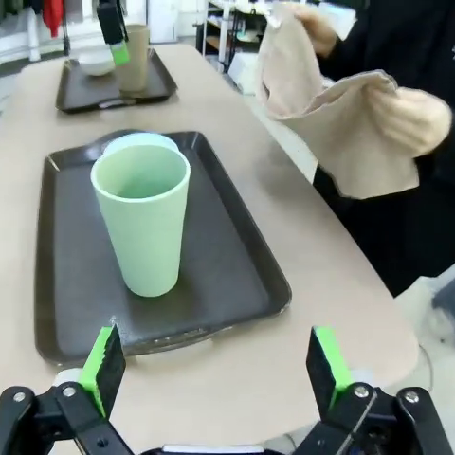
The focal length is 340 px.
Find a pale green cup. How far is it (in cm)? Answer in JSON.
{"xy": [140, 180], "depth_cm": 35.3}
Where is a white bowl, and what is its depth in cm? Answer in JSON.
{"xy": [98, 62], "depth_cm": 79.1}
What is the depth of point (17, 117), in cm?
69.3
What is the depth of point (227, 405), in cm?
31.1
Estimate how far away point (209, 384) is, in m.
0.326
